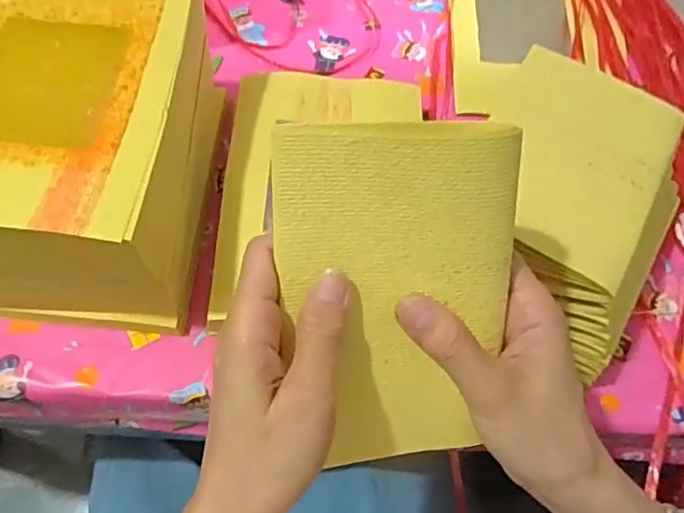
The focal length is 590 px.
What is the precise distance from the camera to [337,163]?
0.827ft

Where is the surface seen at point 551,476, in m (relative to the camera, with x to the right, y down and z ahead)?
(0.094, 0.099, 0.273)

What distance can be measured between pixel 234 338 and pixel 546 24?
0.51 m

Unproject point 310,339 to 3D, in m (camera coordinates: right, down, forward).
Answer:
(-0.013, 0.035, 0.250)

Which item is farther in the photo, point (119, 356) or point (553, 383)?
point (119, 356)

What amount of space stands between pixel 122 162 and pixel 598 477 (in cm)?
29.8

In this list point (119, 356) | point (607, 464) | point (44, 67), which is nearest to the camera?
point (607, 464)

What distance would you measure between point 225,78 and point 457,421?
388 mm

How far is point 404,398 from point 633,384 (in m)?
0.23

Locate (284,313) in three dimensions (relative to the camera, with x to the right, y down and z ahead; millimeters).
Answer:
(-26, 26, 267)

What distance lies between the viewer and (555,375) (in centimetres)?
27.3

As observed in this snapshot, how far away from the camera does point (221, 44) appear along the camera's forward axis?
0.57m

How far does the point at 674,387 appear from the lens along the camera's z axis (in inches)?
17.32

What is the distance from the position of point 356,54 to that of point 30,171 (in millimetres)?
340

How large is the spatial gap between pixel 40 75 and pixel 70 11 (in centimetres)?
5.9

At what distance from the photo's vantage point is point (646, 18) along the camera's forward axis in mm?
582

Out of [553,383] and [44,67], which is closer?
[553,383]

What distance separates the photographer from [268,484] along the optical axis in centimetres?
22.9

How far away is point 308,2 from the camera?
0.60m

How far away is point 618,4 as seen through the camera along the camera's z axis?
1.952ft

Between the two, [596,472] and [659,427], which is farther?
[659,427]

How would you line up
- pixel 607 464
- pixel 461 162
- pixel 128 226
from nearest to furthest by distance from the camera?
pixel 461 162
pixel 607 464
pixel 128 226

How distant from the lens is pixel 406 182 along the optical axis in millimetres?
253
